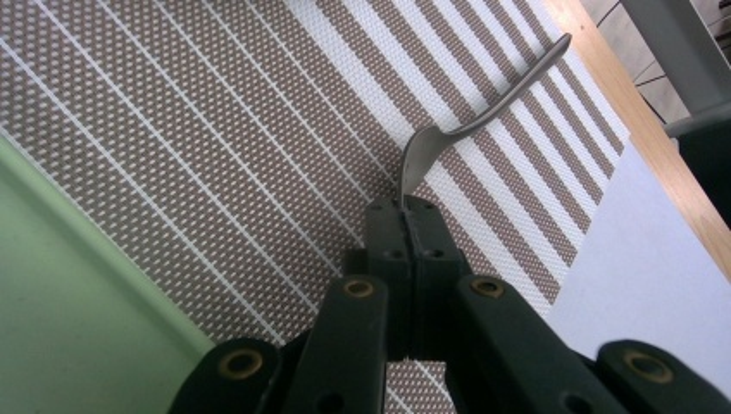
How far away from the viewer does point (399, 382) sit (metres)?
0.117 m
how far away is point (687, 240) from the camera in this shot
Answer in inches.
9.2 in
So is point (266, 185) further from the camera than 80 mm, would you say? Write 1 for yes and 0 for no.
1
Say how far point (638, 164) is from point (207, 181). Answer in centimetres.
24.0 cm
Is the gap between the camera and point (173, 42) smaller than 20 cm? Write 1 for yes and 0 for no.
1
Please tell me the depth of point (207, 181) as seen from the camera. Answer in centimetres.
10.2 cm
